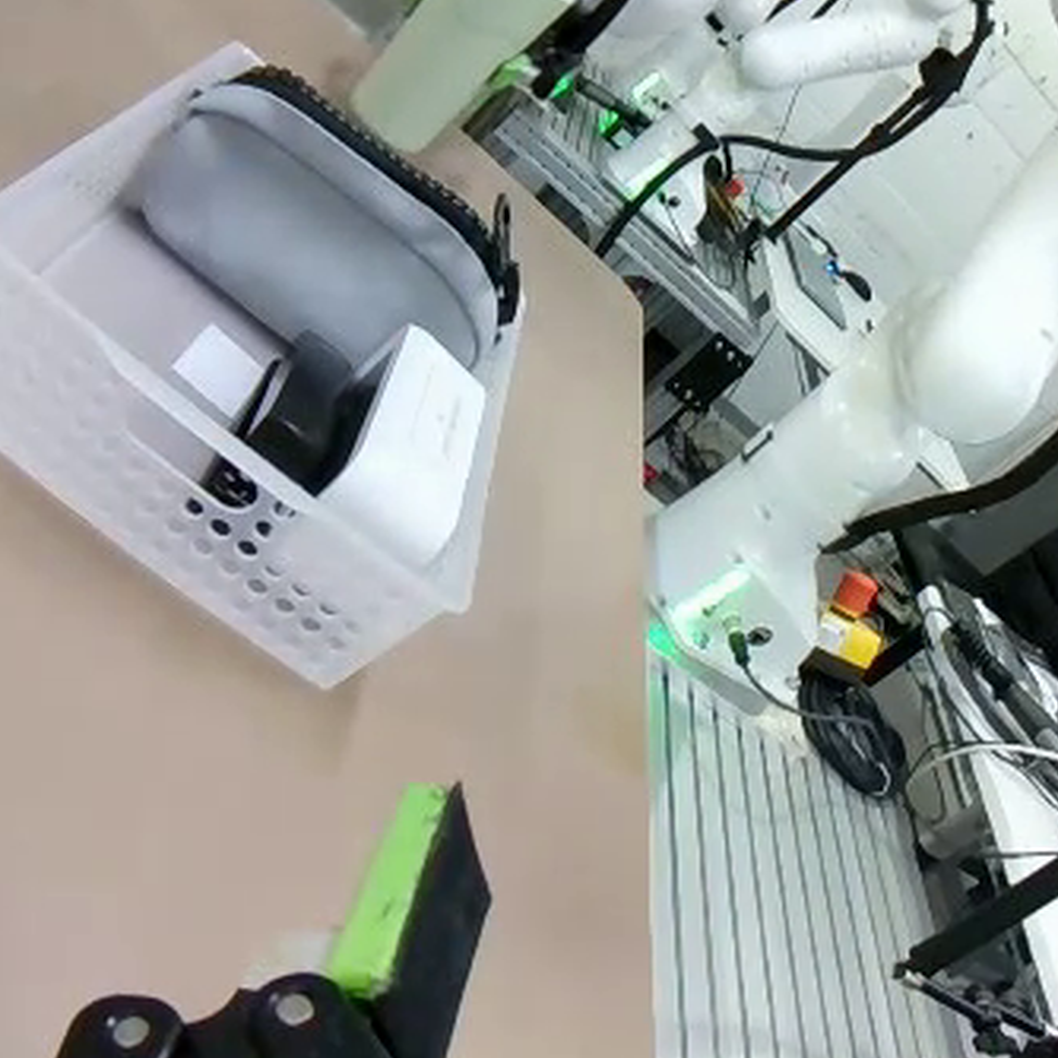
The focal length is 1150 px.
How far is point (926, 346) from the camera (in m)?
0.90
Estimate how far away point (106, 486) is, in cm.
39.7
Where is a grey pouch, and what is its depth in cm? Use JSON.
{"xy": [274, 197], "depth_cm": 52.4}
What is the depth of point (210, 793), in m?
0.38
